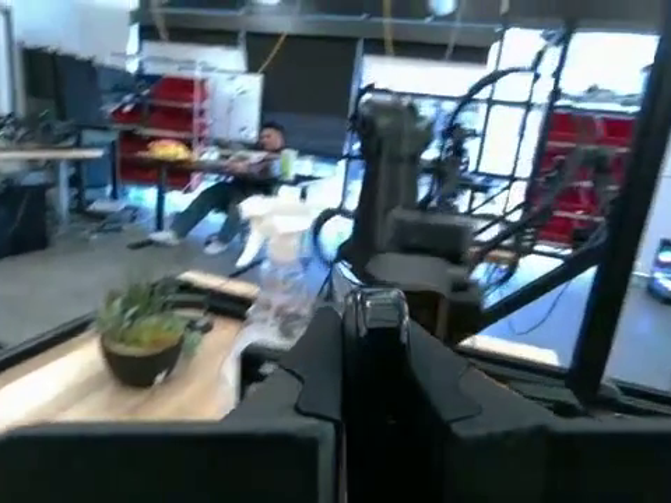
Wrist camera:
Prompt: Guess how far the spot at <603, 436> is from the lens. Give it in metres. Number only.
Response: 0.036

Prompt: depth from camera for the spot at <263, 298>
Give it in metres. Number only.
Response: 0.438

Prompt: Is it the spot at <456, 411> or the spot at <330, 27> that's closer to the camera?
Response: spot at <456, 411>

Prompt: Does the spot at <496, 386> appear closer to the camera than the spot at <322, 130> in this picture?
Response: Yes

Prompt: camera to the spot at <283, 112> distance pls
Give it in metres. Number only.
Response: 4.138

